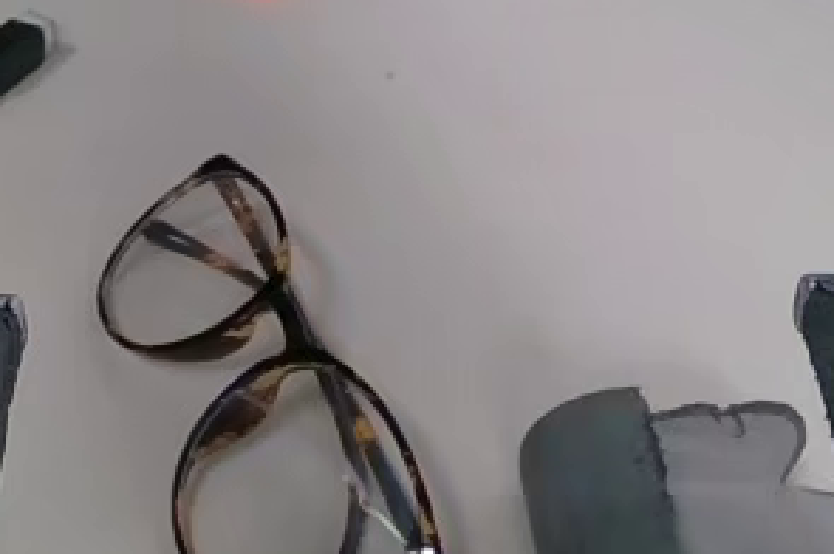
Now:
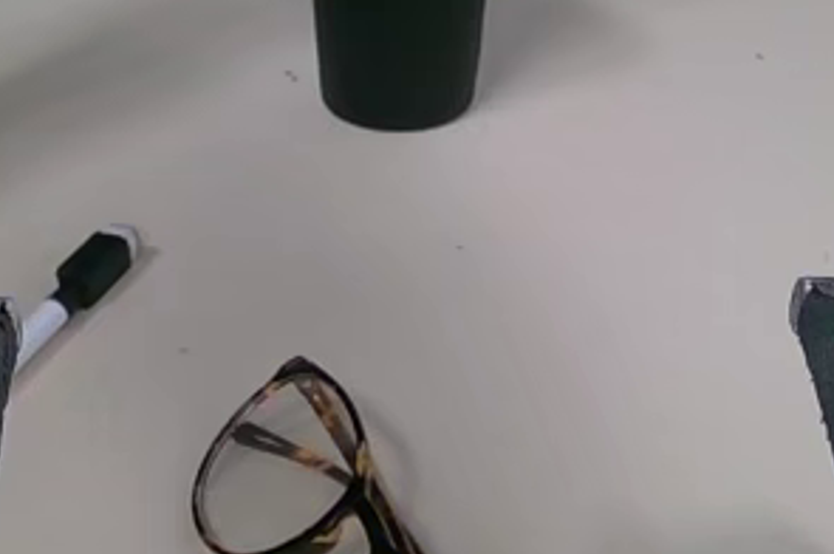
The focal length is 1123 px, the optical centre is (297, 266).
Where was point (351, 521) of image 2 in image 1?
[267, 316]
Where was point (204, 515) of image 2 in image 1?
[110, 307]
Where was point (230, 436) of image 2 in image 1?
[141, 233]
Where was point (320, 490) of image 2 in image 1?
[231, 292]
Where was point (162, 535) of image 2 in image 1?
[63, 324]
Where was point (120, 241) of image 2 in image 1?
[35, 31]
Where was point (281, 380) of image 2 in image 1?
[200, 177]
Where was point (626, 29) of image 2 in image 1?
out of view
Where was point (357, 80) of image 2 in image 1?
out of view
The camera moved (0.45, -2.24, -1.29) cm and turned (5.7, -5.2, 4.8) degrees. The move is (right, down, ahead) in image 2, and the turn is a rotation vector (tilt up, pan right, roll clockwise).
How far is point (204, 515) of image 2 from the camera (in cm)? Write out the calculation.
In image 1: (110, 307)
Lens distortion: small
Without the rotation = (110, 307) rotated by (-5.7, 5.2, -4.8) degrees = (221, 430)
Parallax in y = 430 − 515 = -85 px
Pixels from centre = 430 − 266 = 164 px
Depth = (focal length × move down − pixels from centre × move ahead) ÷ parallax = (1123 × (-2.24) − 164 × (-1.29)) ÷ (-85) = (-2515.52 − (-211.56)) ÷ (-85) = -2303.96 ÷ (-85) = 27.1 cm
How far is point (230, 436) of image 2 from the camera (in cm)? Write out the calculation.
In image 1: (141, 233)
Lens distortion: small
Without the rotation = (141, 233) rotated by (-5.7, 5.2, -4.8) degrees = (246, 353)
Parallax in y = 353 − 436 = -83 px
Pixels from centre = 353 − 266 = 87 px
Depth = (focal length × move down − pixels from centre × move ahead) ÷ parallax = (1123 × (-2.24) − 87 × (-1.29)) ÷ (-83) = (-2515.52 − (-112.23)) ÷ (-83) = -2403.29 ÷ (-83) = 29.0 cm
